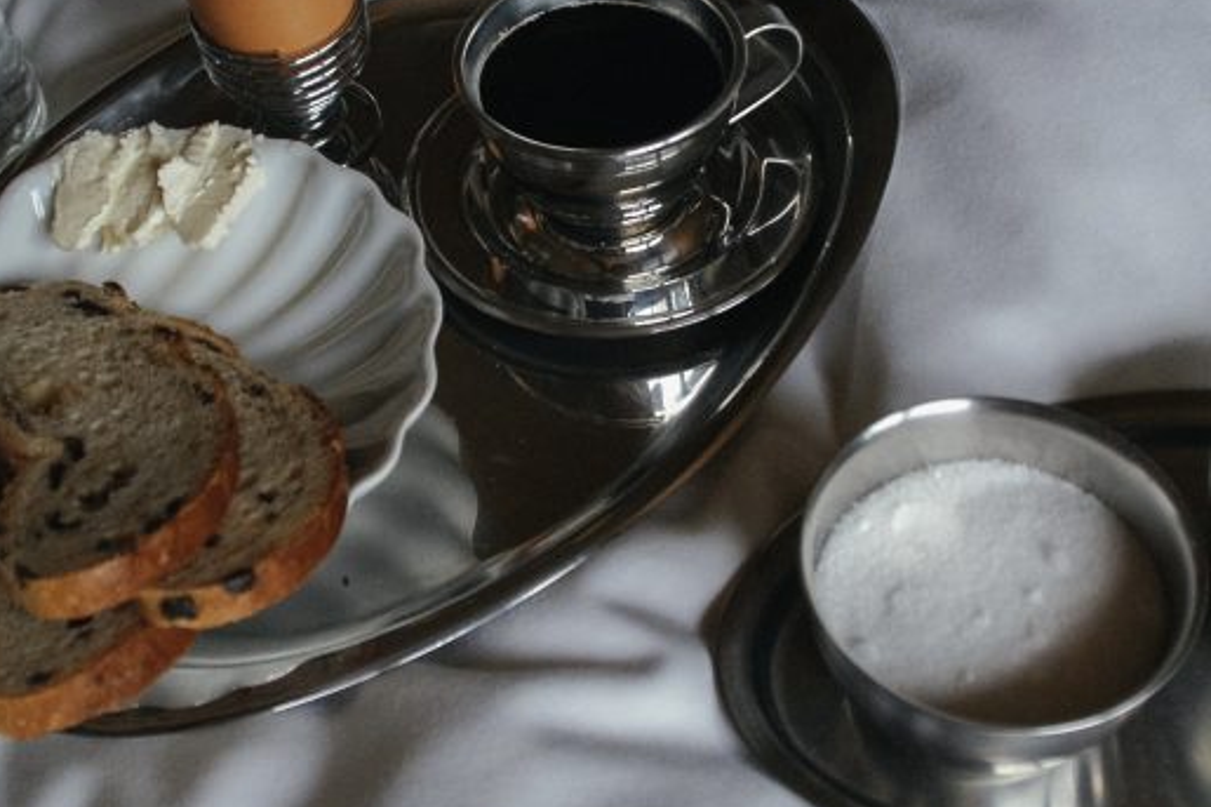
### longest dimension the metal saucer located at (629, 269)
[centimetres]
10.0 centimetres

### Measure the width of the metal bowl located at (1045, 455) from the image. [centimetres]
9.1 centimetres

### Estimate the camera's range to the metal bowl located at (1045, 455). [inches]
25.0 inches

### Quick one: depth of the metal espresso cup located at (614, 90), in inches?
28.0 inches

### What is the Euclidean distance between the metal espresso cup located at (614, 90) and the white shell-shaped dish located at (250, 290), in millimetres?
109 millimetres

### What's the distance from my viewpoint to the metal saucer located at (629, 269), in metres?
0.724 metres

